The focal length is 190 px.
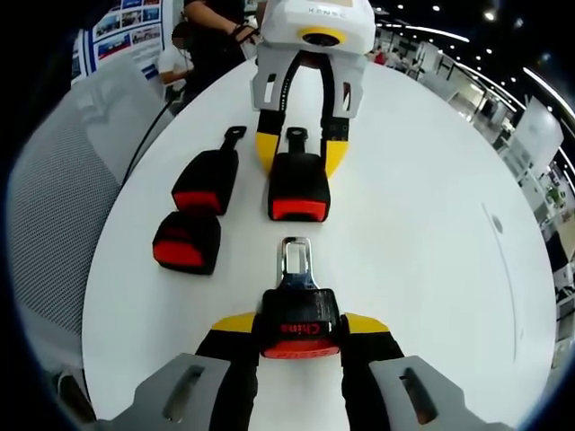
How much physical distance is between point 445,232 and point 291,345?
21.9cm

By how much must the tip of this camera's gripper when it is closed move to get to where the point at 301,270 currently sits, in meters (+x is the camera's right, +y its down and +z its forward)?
(0.002, -0.024, 0.018)

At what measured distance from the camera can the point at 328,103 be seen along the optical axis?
152mm

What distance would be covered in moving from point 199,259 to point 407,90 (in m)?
0.948

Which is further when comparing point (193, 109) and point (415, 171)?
point (193, 109)

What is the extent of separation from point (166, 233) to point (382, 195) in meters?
0.219

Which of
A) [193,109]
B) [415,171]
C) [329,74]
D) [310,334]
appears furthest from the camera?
[193,109]

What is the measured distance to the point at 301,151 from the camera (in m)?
0.216

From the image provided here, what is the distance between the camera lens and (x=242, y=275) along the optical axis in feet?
0.472

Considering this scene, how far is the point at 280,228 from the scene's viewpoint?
16.9 cm

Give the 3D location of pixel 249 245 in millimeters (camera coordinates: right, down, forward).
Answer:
(-38, 20, 158)

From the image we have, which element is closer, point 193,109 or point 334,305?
point 334,305

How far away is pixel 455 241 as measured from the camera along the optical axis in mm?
178

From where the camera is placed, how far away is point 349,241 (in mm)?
168

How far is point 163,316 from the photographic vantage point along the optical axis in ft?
0.379

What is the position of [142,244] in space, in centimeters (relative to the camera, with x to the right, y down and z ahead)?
(-15.2, 2.3, 14.6)

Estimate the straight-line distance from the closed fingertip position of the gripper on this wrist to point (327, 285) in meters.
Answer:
0.031

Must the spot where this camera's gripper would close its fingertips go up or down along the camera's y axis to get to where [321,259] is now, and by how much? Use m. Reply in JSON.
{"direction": "up", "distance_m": 0.030}

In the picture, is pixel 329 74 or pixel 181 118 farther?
pixel 181 118

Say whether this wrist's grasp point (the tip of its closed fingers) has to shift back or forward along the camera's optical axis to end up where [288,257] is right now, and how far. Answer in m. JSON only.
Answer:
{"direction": "forward", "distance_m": 0.025}

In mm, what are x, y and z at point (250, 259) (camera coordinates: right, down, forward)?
(-36, 30, 152)

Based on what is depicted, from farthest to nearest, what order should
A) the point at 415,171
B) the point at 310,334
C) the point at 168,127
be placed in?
the point at 168,127 > the point at 415,171 > the point at 310,334

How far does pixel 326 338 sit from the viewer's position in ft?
0.315

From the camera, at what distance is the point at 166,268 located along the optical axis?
12.9 centimetres

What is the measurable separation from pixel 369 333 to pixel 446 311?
0.450 ft

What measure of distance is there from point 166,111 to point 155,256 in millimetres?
320

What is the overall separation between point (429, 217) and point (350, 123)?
20.4 cm
